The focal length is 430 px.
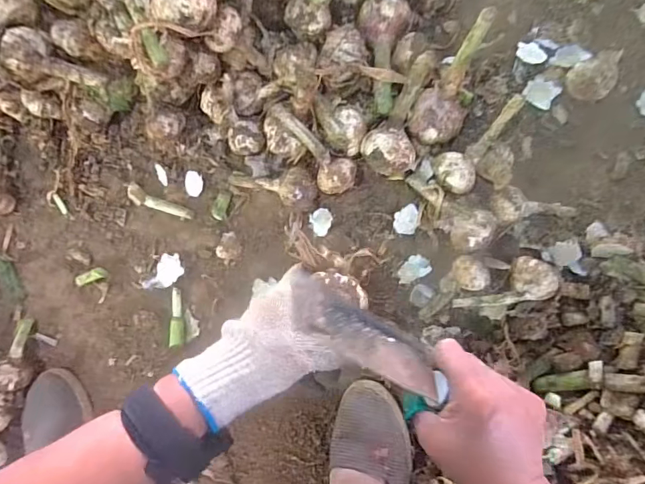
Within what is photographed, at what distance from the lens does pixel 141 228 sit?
1.971 feet

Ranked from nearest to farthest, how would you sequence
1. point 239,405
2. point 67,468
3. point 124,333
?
point 67,468 < point 239,405 < point 124,333

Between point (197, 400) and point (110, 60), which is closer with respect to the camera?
point (197, 400)

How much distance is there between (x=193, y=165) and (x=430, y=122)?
1.024 feet

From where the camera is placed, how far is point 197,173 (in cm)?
59.1

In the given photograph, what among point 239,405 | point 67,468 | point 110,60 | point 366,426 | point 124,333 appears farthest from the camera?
point 124,333

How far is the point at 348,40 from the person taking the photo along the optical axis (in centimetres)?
49.8

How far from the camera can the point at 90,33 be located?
0.526 m

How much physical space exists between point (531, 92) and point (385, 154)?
196mm

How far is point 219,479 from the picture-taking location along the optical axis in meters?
0.540

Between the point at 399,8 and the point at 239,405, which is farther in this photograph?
the point at 399,8

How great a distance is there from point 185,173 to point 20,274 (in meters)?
0.281

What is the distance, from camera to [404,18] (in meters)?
0.503

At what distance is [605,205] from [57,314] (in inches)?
28.27

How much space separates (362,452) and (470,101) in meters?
0.424

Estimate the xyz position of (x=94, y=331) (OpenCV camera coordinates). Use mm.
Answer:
(-322, 127, 604)

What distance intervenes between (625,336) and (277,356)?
384 mm

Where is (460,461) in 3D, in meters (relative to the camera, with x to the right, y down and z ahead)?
(0.095, 0.150, 0.291)

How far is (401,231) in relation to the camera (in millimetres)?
523

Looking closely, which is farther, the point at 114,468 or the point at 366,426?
the point at 366,426

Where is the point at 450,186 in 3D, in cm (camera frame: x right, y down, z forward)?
(14.5, -6.2, 49.4)

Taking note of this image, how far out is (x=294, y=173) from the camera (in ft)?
1.693

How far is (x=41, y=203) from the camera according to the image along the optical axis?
621 mm
